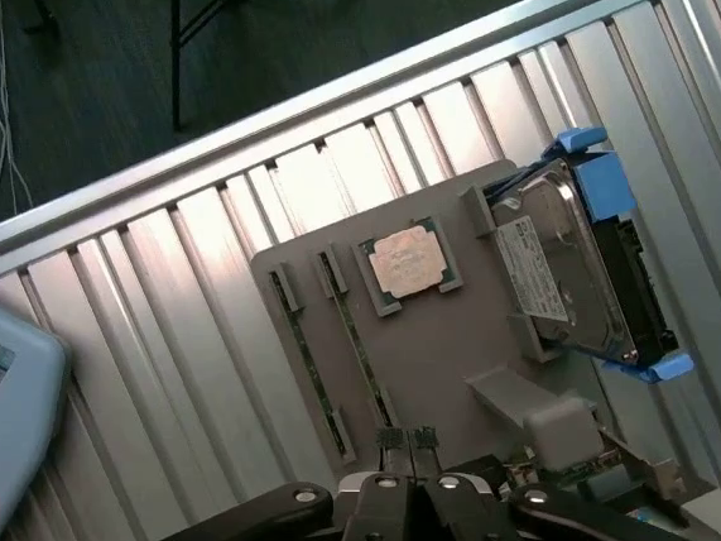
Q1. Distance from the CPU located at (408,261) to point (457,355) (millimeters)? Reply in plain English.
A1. A string stretched from point (457,355) to the CPU located at (408,261) would measure 79 mm.

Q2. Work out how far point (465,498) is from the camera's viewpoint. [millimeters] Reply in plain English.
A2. Relative to the camera, point (465,498) sits at a depth of 96 mm.

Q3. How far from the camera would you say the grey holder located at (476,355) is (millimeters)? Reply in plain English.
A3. The z-distance from the camera to the grey holder located at (476,355) is 359 mm.

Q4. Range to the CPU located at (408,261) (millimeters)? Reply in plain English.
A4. Measured from the camera, the CPU located at (408,261) is 348 mm away.

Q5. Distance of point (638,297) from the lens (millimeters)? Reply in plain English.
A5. In this image, the depth of point (638,297) is roughly 215 mm.

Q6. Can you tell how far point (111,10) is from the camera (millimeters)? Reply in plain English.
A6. The image puts point (111,10) at a depth of 1243 mm.

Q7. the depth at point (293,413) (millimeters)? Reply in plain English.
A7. Point (293,413) is at a depth of 364 mm.

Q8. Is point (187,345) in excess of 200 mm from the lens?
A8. Yes

